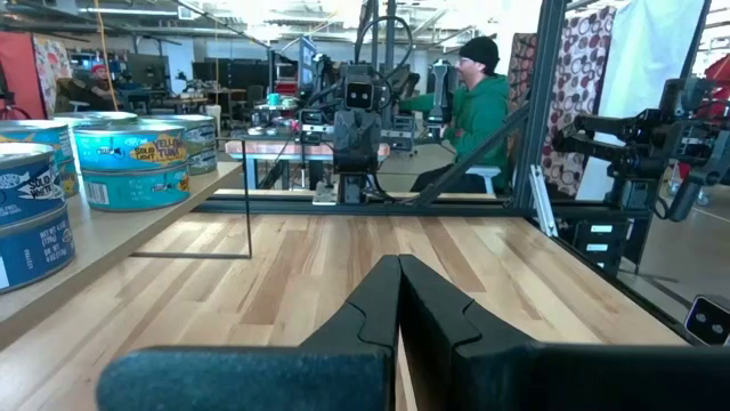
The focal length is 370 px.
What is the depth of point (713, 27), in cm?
210.6
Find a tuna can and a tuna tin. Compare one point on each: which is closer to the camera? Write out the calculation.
Tuna can: at (37, 240), depth ≈ 19.4 cm
Tuna tin: at (126, 147), depth ≈ 30.0 cm
Comparison: 19.4 < 30.0
Closer: tuna can
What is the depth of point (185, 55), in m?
3.931
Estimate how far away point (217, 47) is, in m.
3.867
